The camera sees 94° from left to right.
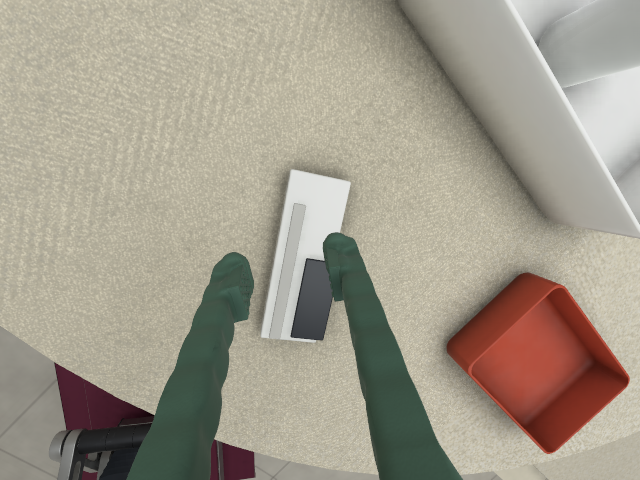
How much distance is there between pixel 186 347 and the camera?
9.9 cm

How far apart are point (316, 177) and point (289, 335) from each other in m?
0.151

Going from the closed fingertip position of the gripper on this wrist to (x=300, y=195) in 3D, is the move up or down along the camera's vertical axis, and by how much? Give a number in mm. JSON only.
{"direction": "up", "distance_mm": 53}

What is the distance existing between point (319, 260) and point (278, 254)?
38 mm

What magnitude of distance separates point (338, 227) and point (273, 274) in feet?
0.240

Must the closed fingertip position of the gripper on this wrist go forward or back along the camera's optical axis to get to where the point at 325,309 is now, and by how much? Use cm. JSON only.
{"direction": "forward", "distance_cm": 11.5}

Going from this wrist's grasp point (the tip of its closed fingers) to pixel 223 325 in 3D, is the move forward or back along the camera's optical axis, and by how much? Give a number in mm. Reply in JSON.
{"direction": "back", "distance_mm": 57}

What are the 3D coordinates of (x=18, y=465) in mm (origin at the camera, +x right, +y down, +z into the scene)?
(-1073, 802, 1070)

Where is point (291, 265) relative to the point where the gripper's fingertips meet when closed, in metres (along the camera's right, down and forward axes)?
(-0.008, 0.009, 0.100)

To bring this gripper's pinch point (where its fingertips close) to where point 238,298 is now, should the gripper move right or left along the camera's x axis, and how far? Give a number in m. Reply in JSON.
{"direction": "left", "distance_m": 0.019}

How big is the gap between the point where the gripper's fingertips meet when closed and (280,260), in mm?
101

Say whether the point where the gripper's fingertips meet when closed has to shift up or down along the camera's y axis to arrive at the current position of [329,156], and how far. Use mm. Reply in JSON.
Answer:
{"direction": "up", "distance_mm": 91}

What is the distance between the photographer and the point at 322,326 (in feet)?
0.951

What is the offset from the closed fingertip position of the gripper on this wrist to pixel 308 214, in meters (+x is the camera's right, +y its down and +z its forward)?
(0.008, -0.037, 0.095)

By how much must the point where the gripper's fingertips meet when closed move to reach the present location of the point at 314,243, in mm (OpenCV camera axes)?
(13, -11, 102)

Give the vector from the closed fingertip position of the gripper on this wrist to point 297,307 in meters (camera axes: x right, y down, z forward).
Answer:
(-0.003, 0.049, 0.109)

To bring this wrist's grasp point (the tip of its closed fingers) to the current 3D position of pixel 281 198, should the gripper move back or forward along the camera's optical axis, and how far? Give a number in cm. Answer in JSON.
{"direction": "forward", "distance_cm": 10.6}

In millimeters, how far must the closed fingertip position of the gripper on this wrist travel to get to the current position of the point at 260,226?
117

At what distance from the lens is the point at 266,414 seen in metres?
0.325

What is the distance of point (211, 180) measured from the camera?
26.4cm
